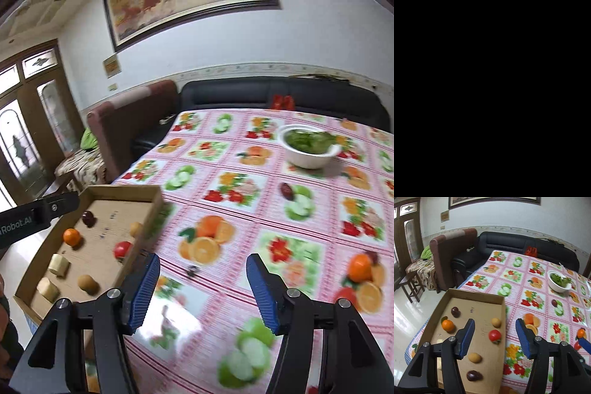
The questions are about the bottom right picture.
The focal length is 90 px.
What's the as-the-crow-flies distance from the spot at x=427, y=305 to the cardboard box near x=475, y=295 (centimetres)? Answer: roughly 142 cm
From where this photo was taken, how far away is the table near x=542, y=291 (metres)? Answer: Around 0.38 m.
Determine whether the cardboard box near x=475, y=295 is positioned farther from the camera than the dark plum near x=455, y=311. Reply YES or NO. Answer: YES
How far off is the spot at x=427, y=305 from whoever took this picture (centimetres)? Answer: 128 cm from the camera.
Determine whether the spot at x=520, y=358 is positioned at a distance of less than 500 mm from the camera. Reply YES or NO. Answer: YES
